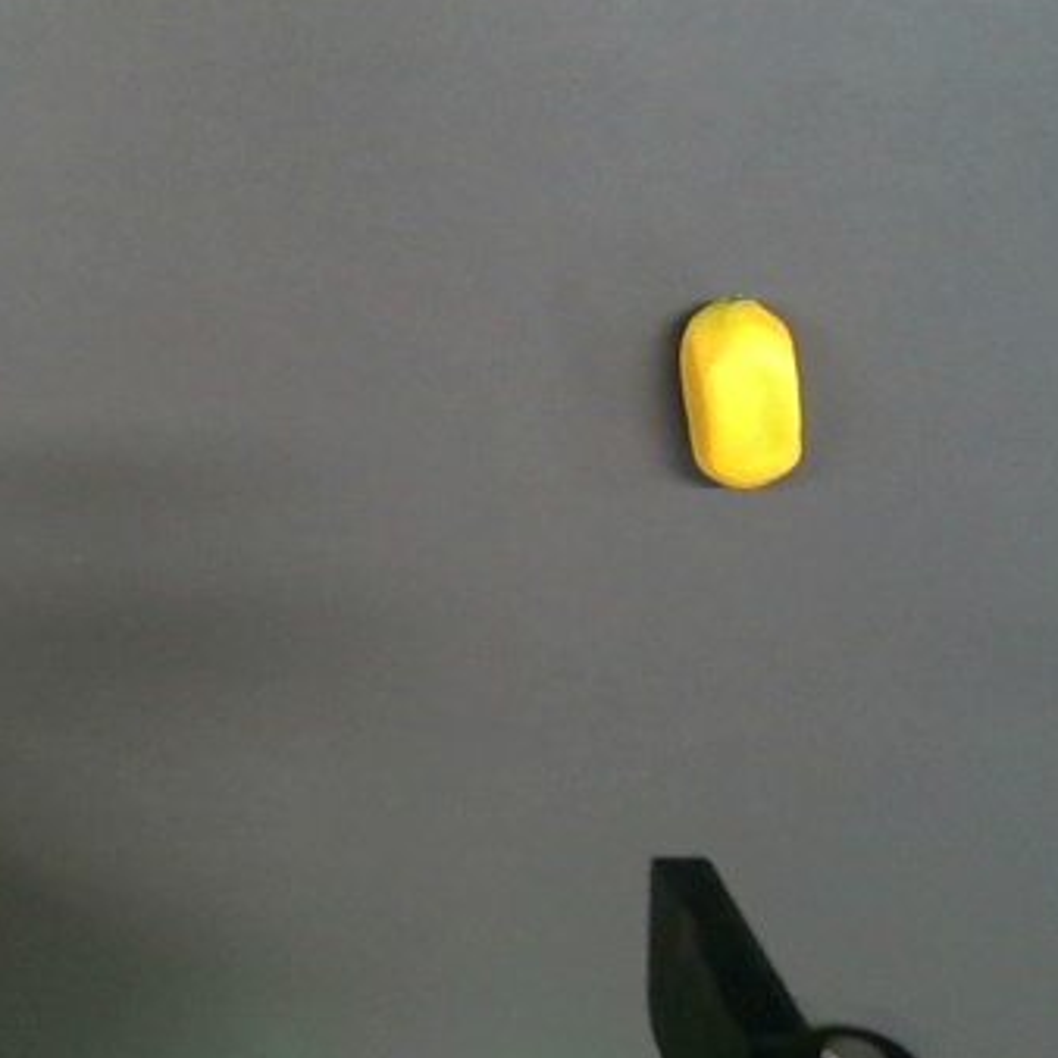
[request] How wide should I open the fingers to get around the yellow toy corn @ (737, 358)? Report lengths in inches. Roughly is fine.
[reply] 2 inches
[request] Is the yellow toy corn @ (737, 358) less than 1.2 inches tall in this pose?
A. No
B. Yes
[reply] A
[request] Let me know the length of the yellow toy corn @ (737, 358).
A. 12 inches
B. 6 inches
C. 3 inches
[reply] C
